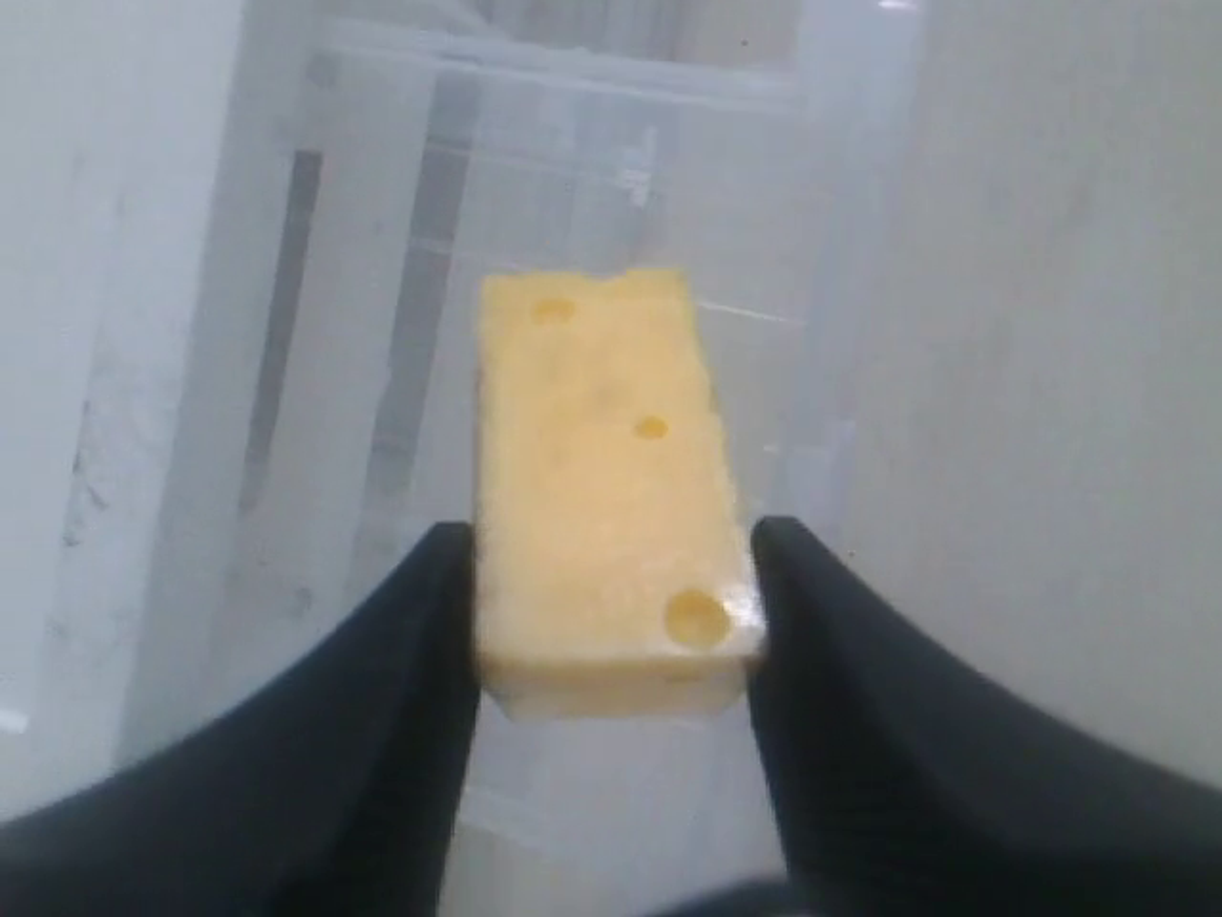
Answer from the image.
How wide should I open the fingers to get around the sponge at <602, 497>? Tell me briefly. The estimated width of the sponge at <602, 497> is 32 millimetres.
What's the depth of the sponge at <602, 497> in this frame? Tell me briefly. The sponge at <602, 497> has a depth from the camera of 115 millimetres.
